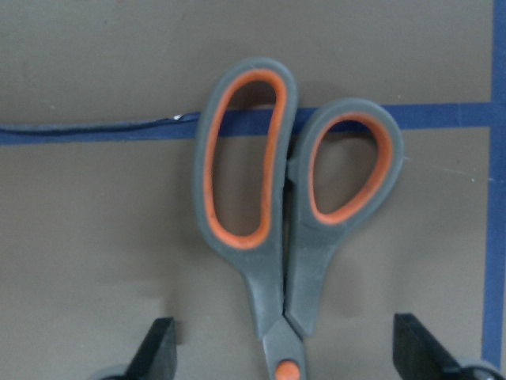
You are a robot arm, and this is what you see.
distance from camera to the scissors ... 5.8 in
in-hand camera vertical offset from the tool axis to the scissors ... up 0.7 in
